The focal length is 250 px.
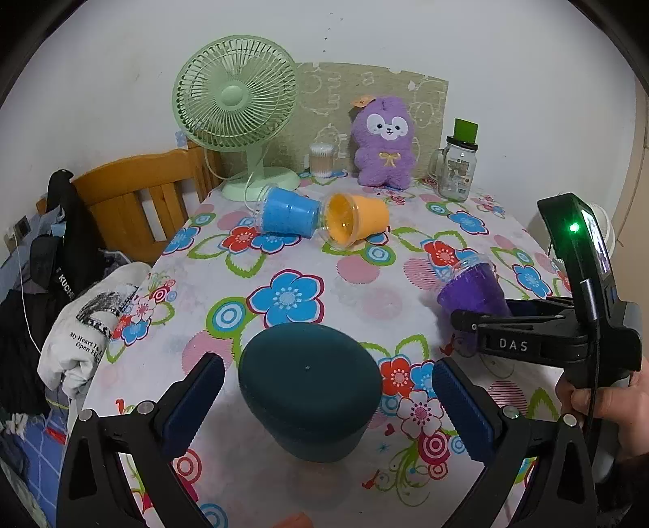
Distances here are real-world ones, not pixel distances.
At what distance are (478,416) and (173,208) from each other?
76.3 centimetres

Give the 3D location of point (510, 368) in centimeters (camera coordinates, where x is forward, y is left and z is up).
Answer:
(19.7, -19.2, -8.9)

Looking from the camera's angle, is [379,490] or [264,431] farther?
[264,431]

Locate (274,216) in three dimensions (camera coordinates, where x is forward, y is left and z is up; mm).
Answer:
(324, 70, 90)

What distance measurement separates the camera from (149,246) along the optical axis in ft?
2.215

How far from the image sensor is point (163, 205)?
581 mm

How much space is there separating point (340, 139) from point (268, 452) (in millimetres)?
609

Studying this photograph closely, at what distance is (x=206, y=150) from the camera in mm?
435

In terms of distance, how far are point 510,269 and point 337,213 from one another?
285 mm

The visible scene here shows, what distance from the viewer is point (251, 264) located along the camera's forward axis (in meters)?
0.313

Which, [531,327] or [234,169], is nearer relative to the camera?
[531,327]

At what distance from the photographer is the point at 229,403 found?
0.593ft

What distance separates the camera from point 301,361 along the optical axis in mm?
98

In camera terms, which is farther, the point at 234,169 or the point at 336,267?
the point at 234,169

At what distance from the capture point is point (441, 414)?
17.2cm

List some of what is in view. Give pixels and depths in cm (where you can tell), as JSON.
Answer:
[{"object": "glass jar", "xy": [458, 169]}, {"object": "dark teal cup", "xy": [310, 386], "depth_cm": 9.1}, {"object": "blue cup", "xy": [288, 213], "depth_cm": 32.4}, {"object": "orange cup", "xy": [353, 221], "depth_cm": 30.8}, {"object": "purple plush", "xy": [383, 142], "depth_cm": 44.9}, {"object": "cotton-swab tub", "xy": [323, 161], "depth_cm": 52.3}]

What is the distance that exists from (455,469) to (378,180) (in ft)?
1.683

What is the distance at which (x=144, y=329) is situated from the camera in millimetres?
228
